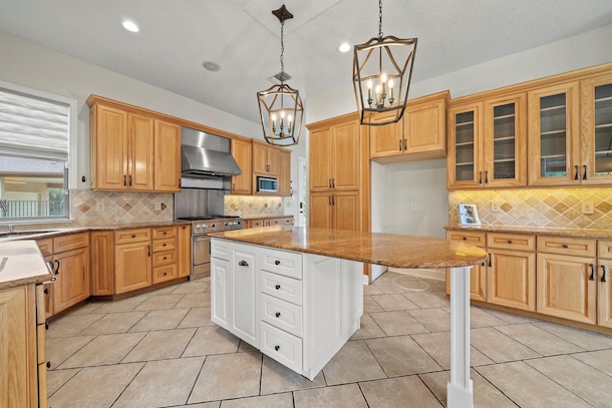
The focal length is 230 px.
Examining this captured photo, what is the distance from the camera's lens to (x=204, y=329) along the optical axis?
2.20 meters

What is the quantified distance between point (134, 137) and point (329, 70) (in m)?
2.81

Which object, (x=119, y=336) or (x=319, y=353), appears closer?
(x=319, y=353)

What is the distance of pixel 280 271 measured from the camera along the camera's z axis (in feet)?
5.21

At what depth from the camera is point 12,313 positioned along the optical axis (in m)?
0.87

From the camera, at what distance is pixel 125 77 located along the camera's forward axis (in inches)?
131

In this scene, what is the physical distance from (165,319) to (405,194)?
11.6 ft

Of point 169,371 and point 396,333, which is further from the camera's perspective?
point 396,333

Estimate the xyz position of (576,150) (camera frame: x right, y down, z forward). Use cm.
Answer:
(265, -52, 232)

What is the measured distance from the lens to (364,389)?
1.51 metres

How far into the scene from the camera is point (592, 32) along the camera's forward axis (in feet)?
8.09

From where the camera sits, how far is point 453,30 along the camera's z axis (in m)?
2.45

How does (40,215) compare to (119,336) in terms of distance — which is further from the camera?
(40,215)

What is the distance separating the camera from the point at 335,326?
1.78 m

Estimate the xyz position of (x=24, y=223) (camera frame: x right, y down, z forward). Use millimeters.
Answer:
(-3134, 210, 2564)

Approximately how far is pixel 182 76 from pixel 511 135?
430 cm

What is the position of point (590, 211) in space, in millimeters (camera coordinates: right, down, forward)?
(2913, 69, 2437)

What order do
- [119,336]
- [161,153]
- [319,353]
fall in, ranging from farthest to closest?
[161,153] → [119,336] → [319,353]

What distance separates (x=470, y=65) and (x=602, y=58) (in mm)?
1153

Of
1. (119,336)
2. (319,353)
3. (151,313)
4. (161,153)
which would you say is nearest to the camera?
(319,353)

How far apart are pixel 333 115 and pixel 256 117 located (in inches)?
76.8

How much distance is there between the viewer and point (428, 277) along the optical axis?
356 cm

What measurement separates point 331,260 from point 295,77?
2912 millimetres
